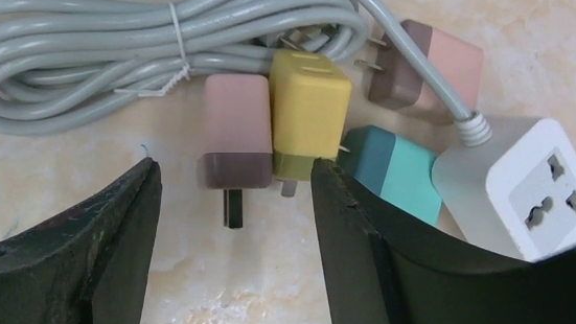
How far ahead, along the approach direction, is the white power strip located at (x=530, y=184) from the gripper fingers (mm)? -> Approx. 12 millimeters.
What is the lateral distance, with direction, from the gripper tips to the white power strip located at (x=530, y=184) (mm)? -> Right by 118 millimeters.
